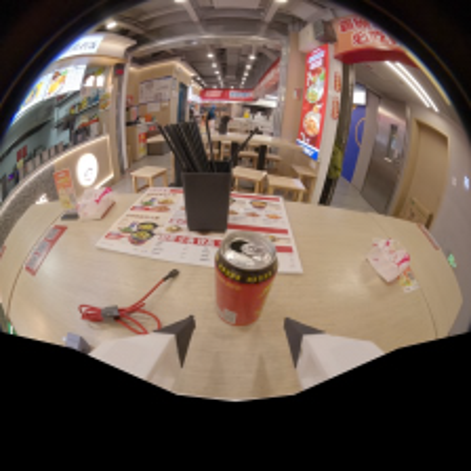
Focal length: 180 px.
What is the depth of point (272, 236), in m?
0.379
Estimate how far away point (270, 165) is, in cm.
256.3
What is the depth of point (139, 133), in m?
3.276
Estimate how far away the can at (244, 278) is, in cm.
17.1
